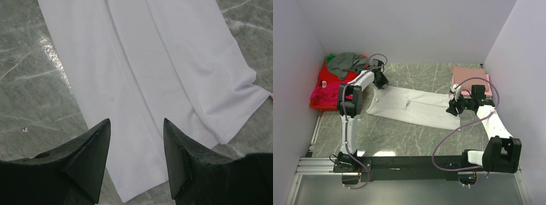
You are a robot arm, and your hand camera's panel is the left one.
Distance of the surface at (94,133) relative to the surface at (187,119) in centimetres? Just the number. 18.3
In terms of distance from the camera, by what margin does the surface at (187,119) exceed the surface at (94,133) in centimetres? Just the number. 15.2
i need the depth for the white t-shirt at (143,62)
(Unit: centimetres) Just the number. 27.0
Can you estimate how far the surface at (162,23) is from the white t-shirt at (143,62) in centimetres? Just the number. 6.6
